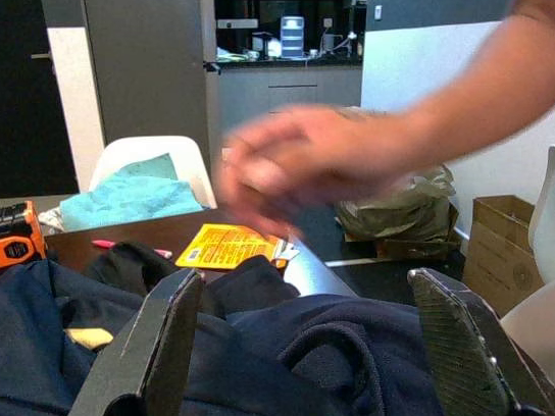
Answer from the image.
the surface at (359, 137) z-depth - 263 mm
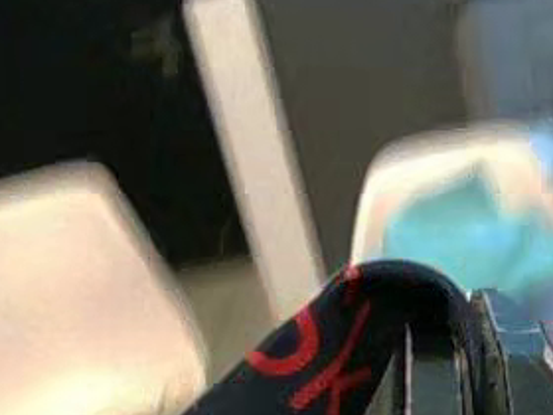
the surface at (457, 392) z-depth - 81 mm
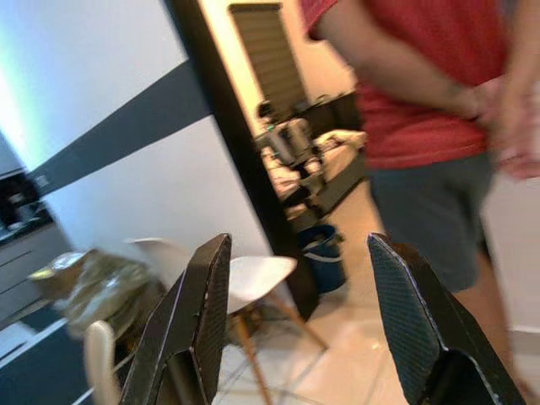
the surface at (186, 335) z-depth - 70 mm
